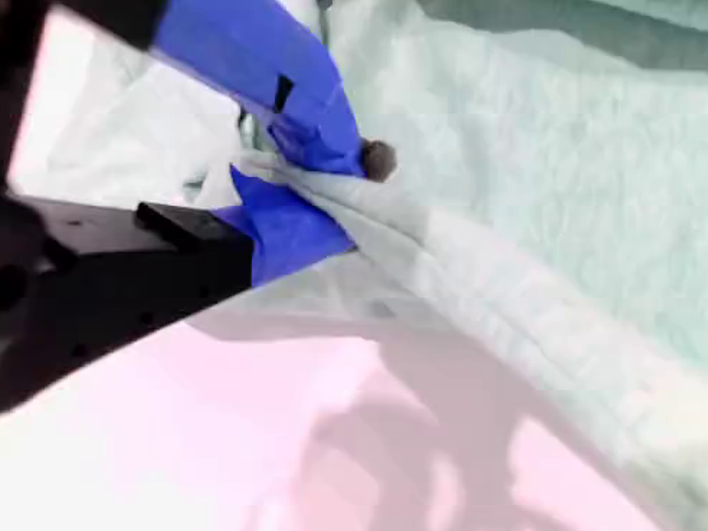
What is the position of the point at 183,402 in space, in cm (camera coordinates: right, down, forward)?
(-5.6, 4.5, 19.0)

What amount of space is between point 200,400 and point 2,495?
0.346 ft

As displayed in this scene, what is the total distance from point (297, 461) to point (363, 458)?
0.071 feet

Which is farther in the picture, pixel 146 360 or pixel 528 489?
pixel 146 360

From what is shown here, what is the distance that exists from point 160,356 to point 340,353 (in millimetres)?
67

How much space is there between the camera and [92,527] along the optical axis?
8.01 inches

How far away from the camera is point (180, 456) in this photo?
0.619 feet

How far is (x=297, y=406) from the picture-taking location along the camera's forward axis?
173mm

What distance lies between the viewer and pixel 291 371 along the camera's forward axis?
0.176m

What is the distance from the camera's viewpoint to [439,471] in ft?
0.501

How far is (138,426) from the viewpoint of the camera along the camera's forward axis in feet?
0.648

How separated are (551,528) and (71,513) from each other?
0.168m

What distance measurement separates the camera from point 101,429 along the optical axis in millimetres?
206

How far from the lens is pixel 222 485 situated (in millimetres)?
181

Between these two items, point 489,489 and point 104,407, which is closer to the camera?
point 489,489

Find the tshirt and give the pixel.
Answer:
(609,194)

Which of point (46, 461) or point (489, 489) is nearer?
point (489, 489)

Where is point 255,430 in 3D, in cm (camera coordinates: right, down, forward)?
(-3.0, 5.1, 17.8)
